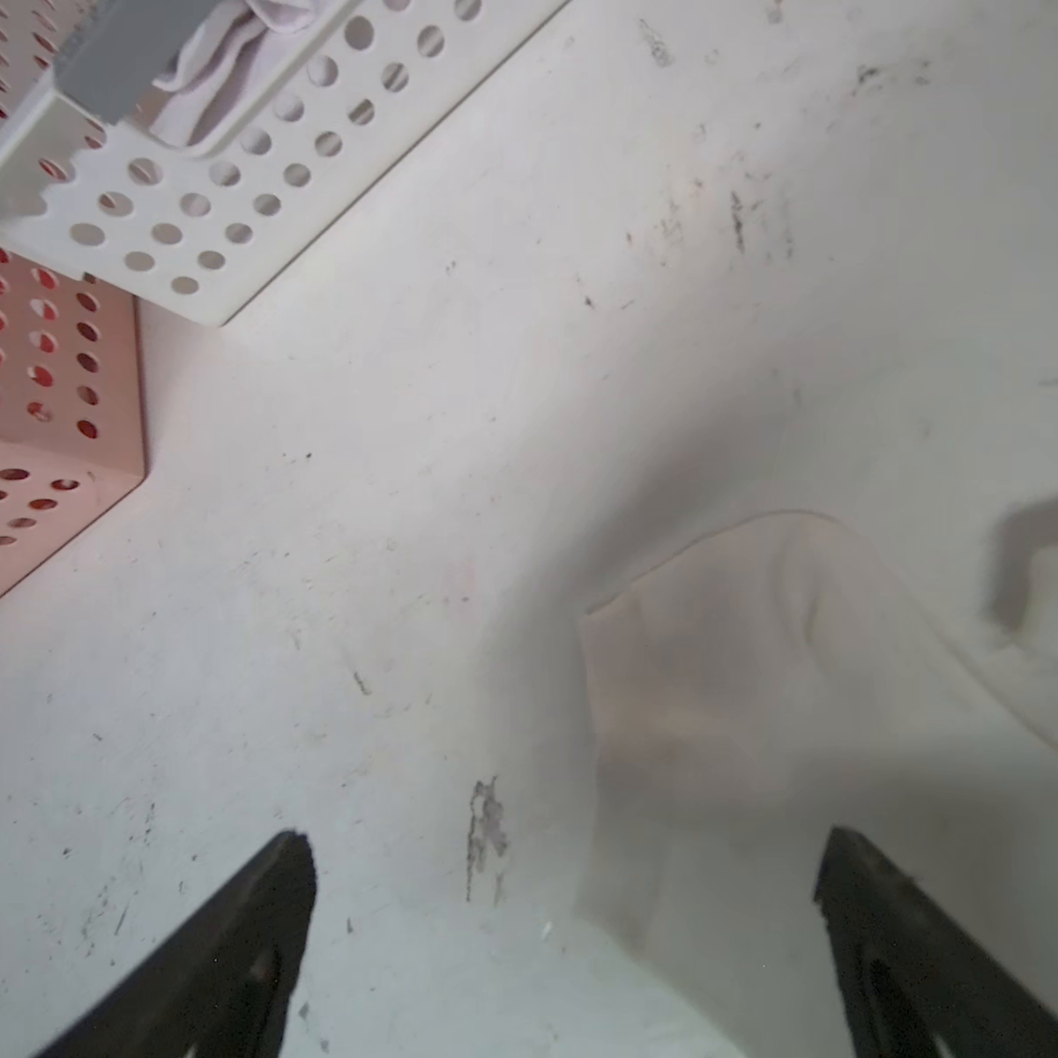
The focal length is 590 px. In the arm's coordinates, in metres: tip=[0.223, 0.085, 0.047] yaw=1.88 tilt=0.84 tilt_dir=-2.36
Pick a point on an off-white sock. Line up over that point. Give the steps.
Off-white sock: at (769, 698)
Where the gripper would land: (647, 817)
Gap right in the picture: about 0.028 m
Gap up in the picture: about 0.024 m
Picture right, in the arm's axes = (cos(yaw), sin(yaw)) = (cos(1.88), sin(1.88)) = (-0.304, 0.953)
Picture up, in the arm's axes = (-sin(yaw), cos(yaw)) = (-0.953, -0.304)
Move = gap right * picture right + gap up * picture up = 0.028 * (-0.304, 0.953) + 0.024 * (-0.953, -0.304) = (-0.031, 0.019) m
Goal = tip + move = (0.223, 0.085) + (-0.031, 0.019) = (0.192, 0.104) m
Distance to move = sqrt((-0.031)^2 + 0.019^2) = 0.036 m
Lined up before the move (within 0.02 m)? 0.036 >= 0.02, so no
